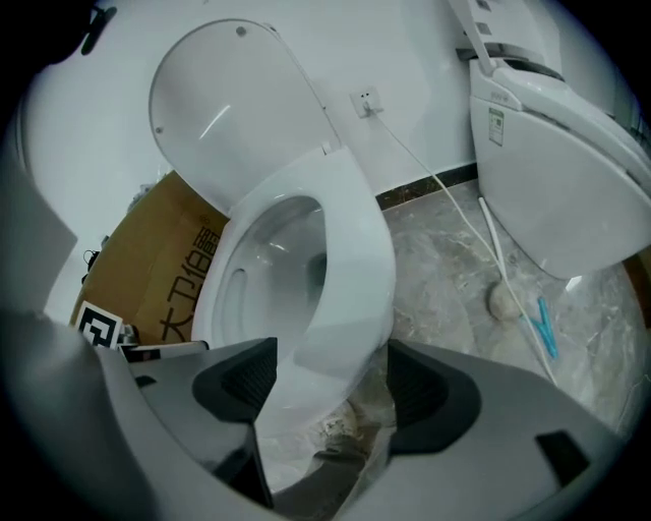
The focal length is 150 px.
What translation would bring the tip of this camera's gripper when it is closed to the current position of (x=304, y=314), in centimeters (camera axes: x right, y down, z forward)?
(-4.7, 6.9, 24.3)

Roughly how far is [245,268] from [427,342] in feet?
1.717

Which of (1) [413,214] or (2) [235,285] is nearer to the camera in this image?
(2) [235,285]

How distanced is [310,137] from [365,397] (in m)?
0.655

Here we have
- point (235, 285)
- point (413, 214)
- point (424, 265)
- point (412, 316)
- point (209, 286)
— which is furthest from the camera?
point (413, 214)

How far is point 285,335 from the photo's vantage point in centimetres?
30.2

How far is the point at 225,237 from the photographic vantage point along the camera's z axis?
0.327 metres

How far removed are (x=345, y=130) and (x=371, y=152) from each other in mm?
123

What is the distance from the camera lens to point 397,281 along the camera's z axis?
1.616 ft

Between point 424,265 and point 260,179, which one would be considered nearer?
point 260,179

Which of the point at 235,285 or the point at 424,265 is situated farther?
the point at 424,265

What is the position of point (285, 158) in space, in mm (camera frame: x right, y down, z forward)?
(-88, -220, 279)

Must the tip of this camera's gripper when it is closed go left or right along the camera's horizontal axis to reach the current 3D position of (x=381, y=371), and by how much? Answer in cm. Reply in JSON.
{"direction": "right", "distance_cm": 16.1}

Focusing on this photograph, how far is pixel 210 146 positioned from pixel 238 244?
0.769 feet

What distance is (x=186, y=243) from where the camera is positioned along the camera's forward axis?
1.109 ft

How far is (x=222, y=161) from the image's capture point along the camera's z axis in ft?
0.878

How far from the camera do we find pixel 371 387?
0.361 meters

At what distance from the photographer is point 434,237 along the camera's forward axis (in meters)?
0.496

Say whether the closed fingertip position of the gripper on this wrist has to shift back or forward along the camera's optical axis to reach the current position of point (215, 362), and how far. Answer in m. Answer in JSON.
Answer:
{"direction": "back", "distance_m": 0.059}

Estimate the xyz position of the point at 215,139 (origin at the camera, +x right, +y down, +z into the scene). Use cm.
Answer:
(-23.8, -26.1, 22.9)

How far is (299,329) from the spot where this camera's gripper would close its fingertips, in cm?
23.9

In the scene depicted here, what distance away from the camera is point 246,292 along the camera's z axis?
12.89 inches

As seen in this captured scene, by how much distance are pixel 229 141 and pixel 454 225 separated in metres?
0.733

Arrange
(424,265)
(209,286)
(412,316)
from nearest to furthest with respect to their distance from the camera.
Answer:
1. (209,286)
2. (412,316)
3. (424,265)

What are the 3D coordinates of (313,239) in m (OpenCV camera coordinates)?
(-0.035, -0.061, 0.392)

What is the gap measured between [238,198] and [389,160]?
1.761 feet

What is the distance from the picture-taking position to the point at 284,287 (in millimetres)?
386
